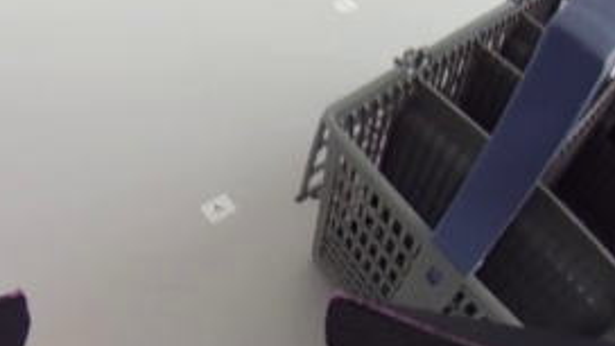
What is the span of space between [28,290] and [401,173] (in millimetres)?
221

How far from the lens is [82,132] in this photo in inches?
13.28

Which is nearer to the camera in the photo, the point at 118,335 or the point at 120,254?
the point at 118,335

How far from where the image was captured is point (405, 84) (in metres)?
0.234

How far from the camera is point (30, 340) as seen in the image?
0.805 feet

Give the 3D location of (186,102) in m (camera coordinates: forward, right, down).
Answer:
(0.360, -0.086, -0.051)

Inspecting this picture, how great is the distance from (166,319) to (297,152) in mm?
139

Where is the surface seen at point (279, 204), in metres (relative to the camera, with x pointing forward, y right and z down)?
(0.314, -0.017, 0.019)

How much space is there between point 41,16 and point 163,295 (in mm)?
312

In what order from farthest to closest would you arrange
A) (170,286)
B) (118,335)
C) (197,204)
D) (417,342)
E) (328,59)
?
1. (328,59)
2. (197,204)
3. (170,286)
4. (118,335)
5. (417,342)

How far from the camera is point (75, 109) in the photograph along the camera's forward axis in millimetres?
350

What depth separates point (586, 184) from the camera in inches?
11.68

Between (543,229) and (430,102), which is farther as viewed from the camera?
(430,102)

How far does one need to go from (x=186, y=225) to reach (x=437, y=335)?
239 millimetres

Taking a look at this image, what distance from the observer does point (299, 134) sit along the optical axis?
1.140 ft

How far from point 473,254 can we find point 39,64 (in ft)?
1.211

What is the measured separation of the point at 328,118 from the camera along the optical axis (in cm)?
20.8

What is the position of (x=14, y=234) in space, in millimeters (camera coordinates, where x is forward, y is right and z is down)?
(284, -183, 39)

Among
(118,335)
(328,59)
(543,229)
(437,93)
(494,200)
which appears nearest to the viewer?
(494,200)

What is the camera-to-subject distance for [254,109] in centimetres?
35.9

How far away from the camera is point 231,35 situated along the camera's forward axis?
409mm

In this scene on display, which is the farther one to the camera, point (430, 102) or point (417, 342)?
point (430, 102)

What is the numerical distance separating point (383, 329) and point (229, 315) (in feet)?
0.610
